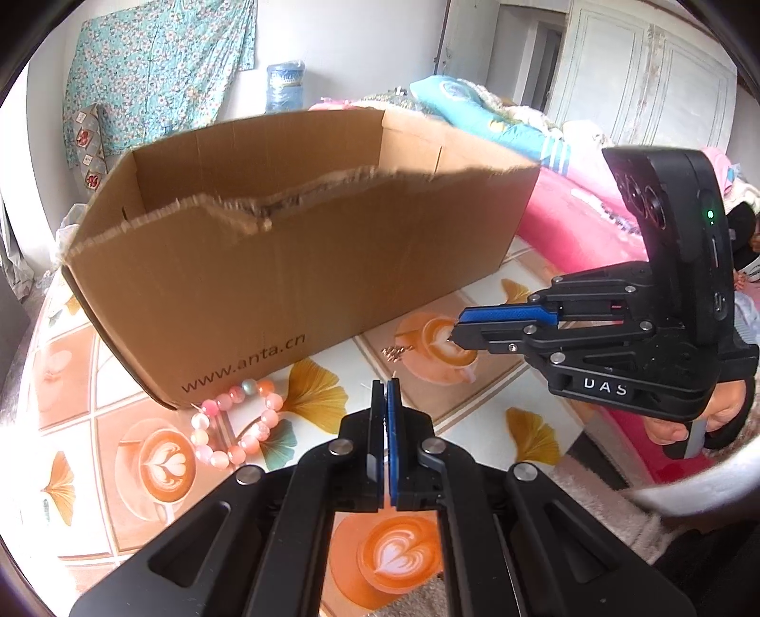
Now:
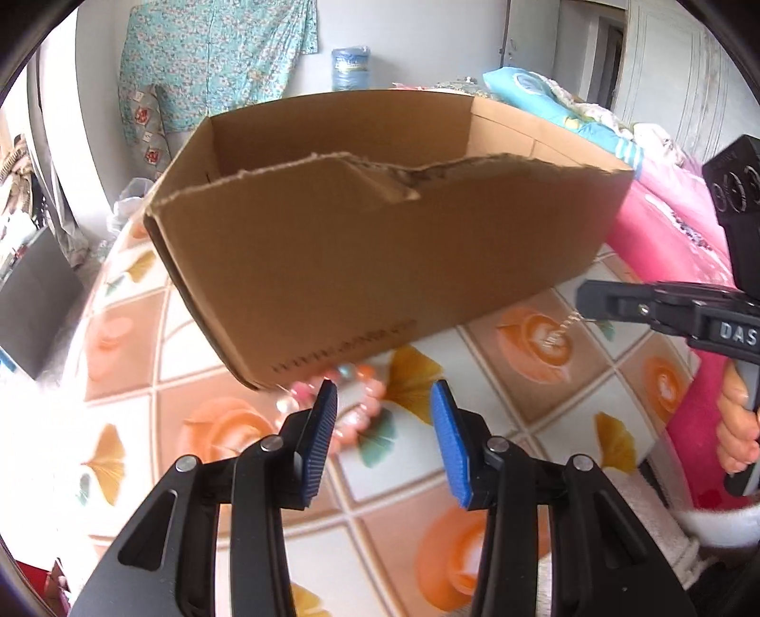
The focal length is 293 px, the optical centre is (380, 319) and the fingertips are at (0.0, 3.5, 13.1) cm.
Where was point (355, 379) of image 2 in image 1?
[257, 394]
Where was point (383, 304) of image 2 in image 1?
[270, 321]
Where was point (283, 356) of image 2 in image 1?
[190, 377]
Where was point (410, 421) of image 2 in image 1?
[309, 429]
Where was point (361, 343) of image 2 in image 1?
[257, 360]
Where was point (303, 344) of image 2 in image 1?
[205, 365]
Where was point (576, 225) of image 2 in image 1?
[472, 227]
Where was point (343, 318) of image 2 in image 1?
[237, 339]
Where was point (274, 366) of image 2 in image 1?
[184, 387]
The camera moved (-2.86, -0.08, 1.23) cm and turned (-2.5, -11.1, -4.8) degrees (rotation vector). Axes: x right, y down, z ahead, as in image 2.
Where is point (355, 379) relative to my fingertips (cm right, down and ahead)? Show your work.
Same point in image 1: (257, 394)
Lens distortion: too large to triangulate
Estimated depth: about 15.4 cm
Right of the camera = (x - centre x) * depth / focal length = (355 - 380) * 15.4 / 293 = -1.3 cm
Down from the camera = (y - centre y) * depth / focal length = (379 - 319) * 15.4 / 293 = 3.2 cm
From the fingertips = (right, down, depth) - fingertips = (-1.3, 3.2, 15.4) - (0.0, 3.5, 13.1) = (-1.3, -0.3, 2.3) cm
Between the fingers? no
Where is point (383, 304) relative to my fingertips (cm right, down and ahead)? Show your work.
Same point in image 1: (270, 321)
Lens distortion: too large to triangulate
Estimated depth: about 13.3 cm
Right of the camera = (x - centre x) * depth / focal length = (383 - 380) * 13.3 / 293 = 0.1 cm
Down from the camera = (y - centre y) * depth / focal length = (304 - 319) * 13.3 / 293 = -0.7 cm
From the fingertips = (right, down, depth) - fingertips = (0.1, -0.7, 13.3) - (0.0, 3.5, 13.1) = (0.1, -4.2, 0.2) cm
Between the fingers? no
